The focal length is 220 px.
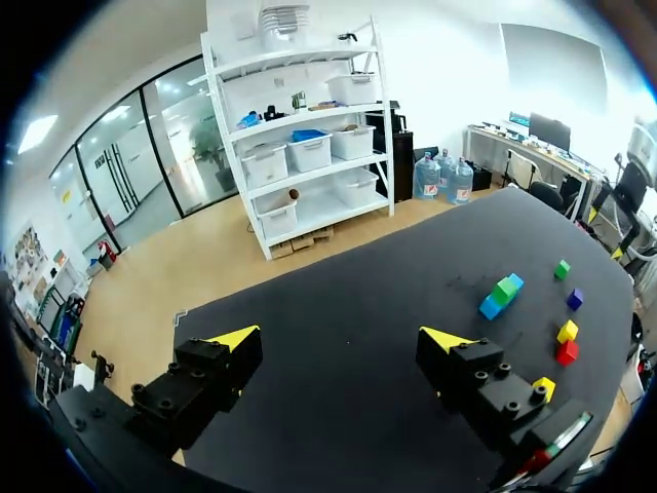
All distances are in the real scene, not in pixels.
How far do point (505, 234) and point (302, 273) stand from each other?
1.658ft

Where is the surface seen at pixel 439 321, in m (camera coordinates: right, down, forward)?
(0.159, 0.111, 0.299)

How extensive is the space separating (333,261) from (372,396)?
0.272 m

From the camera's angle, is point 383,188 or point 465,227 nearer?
point 465,227

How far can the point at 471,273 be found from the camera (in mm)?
361

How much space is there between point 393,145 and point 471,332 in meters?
1.739

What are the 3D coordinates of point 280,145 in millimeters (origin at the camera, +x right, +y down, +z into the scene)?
(-376, -688, 1256)

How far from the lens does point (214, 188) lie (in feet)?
8.659

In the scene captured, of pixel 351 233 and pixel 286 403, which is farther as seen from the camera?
pixel 351 233

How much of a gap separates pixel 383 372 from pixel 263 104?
1.836 metres

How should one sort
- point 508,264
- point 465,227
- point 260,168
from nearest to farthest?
point 508,264 < point 465,227 < point 260,168

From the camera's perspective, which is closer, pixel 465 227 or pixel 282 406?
pixel 282 406

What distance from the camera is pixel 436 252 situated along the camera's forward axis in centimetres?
42.1

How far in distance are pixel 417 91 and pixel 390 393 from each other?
2474 mm

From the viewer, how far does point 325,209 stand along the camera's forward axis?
1.777 meters

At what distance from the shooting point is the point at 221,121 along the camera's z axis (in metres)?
0.963

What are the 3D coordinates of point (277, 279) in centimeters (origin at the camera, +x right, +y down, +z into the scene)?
(-12.1, 5.8, 41.7)

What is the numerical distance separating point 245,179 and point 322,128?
781 millimetres

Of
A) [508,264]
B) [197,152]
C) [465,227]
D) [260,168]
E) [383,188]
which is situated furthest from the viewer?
[197,152]

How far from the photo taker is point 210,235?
206.4 cm

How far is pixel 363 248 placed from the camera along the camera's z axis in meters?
0.460

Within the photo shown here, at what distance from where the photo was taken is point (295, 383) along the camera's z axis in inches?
10.02

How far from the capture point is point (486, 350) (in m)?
0.063
